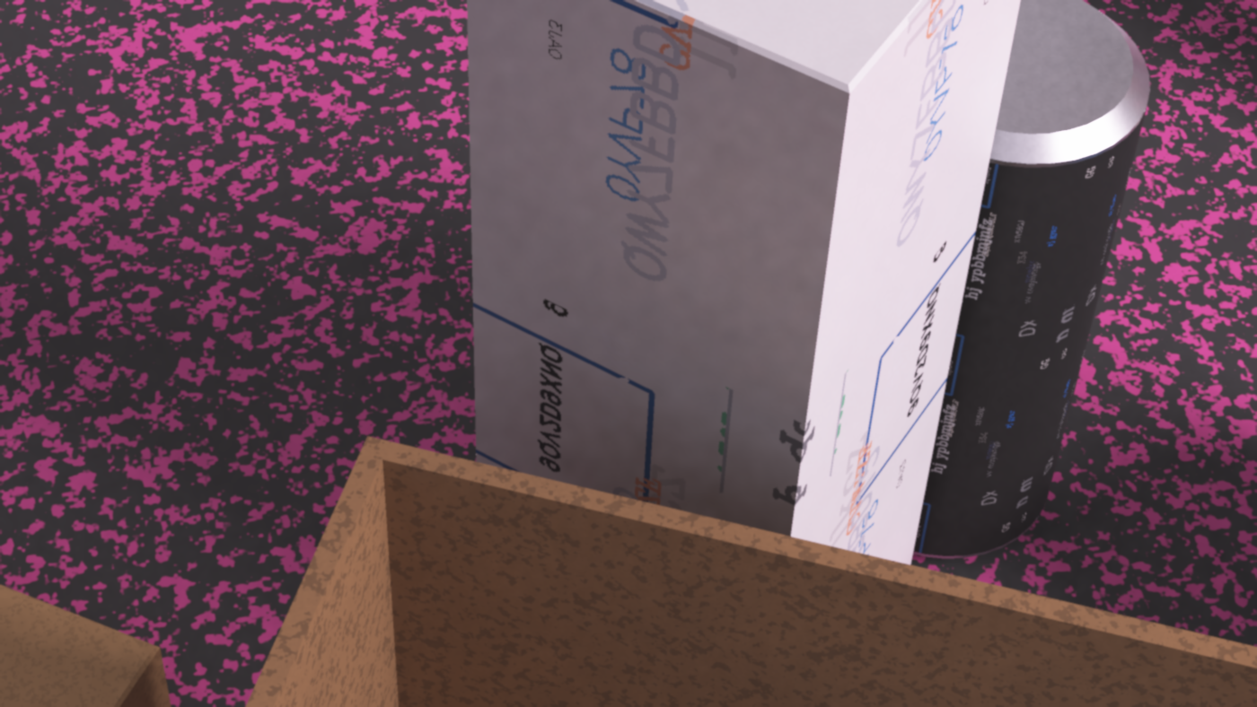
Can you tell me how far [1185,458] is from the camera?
0.604 metres

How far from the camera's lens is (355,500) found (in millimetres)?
436

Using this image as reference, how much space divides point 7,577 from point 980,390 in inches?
8.74

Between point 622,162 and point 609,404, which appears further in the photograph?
point 609,404

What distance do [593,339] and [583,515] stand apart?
38mm

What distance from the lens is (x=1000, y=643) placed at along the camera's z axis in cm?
43.2

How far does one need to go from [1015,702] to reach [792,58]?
12.8 centimetres

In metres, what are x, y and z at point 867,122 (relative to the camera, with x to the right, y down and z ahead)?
(0.038, -0.037, 0.398)

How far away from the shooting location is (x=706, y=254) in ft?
1.401

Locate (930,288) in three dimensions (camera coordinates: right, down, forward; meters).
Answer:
(0.058, -0.012, 0.479)

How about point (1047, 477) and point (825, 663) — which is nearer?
point (825, 663)

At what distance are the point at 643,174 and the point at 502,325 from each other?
0.062 m

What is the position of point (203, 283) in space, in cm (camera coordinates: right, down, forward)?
(-10.7, -1.8, 63.1)

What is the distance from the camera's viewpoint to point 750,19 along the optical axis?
0.393 meters

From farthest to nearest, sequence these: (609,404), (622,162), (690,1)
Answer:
(609,404)
(622,162)
(690,1)

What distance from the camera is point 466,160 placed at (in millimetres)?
664

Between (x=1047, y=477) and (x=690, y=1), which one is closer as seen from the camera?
(x=690, y=1)

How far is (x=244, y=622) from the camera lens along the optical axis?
0.563m

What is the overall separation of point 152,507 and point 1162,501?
0.777 ft

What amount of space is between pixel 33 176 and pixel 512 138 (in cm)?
25.7

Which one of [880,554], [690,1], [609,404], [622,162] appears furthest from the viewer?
[880,554]

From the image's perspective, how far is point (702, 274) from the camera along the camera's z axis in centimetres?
43.1

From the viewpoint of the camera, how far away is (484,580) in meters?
0.460
